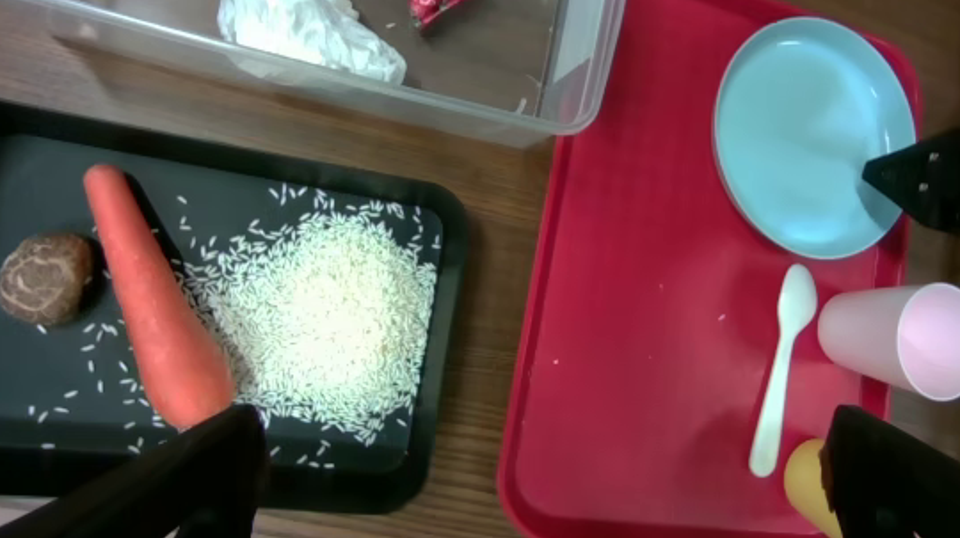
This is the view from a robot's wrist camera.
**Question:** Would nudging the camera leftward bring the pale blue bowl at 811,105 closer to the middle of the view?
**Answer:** no

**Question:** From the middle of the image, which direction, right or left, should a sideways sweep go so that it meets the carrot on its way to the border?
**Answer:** left

